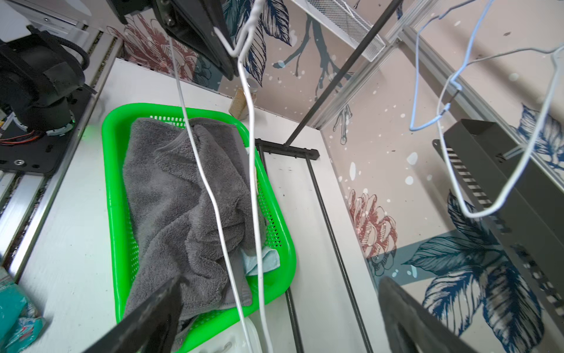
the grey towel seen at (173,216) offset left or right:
Left: 6in.
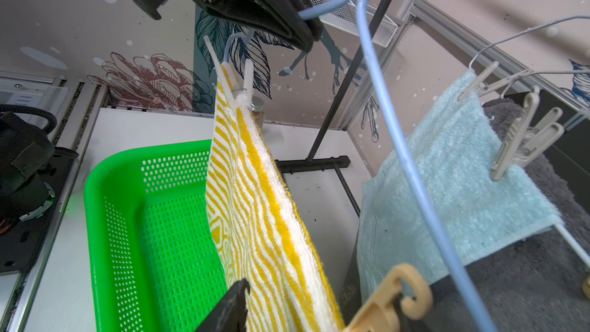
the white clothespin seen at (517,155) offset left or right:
Right: 7in.
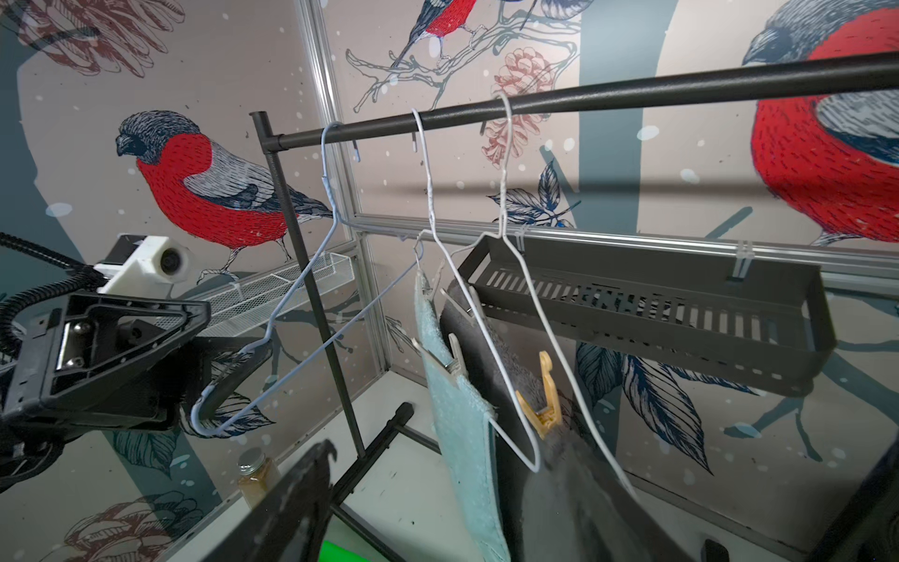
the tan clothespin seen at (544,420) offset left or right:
Right: 3in.
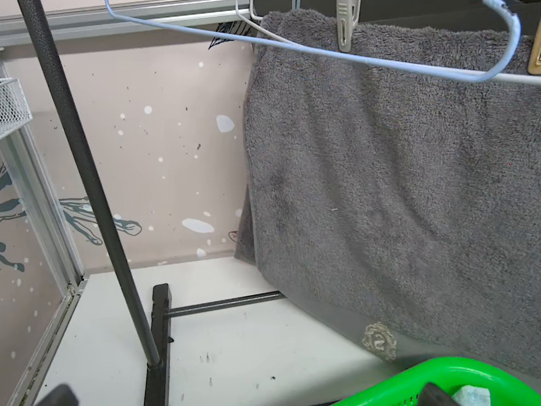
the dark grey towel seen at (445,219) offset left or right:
Right: 8in.
